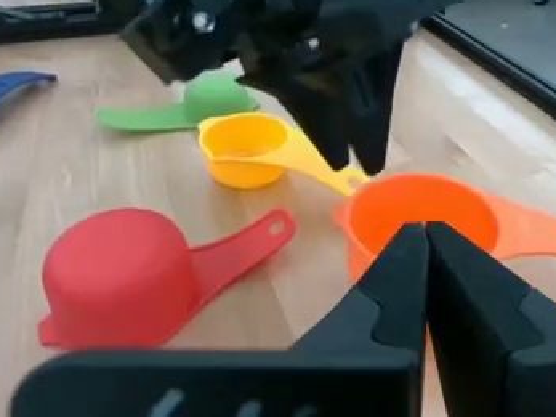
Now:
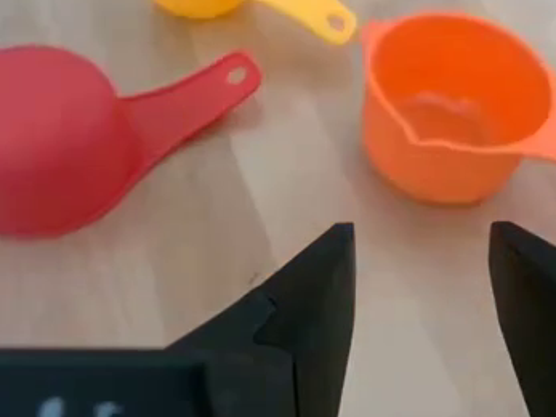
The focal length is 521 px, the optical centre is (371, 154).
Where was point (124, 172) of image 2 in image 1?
[187, 303]
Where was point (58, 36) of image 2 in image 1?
[141, 205]
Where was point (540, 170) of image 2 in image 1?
hidden
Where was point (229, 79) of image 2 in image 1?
[271, 230]
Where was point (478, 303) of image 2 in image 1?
hidden
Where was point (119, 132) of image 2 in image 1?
[186, 269]
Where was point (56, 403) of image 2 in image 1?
on the gripper
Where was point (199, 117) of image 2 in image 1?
[247, 260]
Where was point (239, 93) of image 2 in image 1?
[278, 241]
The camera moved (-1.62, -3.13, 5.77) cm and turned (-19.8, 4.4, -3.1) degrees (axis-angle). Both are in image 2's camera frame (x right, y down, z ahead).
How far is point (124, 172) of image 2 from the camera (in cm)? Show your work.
Match in image 1: (187, 303)
Lens distortion: small
With the camera's turn undone = (187, 303) rotated by (19.8, -4.4, 3.1) degrees = (145, 110)
Parallax in y = 110 - 172 = -62 px
Pixels from centre = 110 - 154 = -44 px
Depth = (focal length * move down - pixels from centre * move ahead) / parallax = (521 * (-3.13) - (-44) * 5.77) / (-62) = (-1630.73 - (-253.88)) / (-62) = -1376.85 / (-62) = 22.2 cm
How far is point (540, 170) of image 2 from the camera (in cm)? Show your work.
Match in image 1: hidden, so can't triangulate
Depth by eye: about 26.6 cm
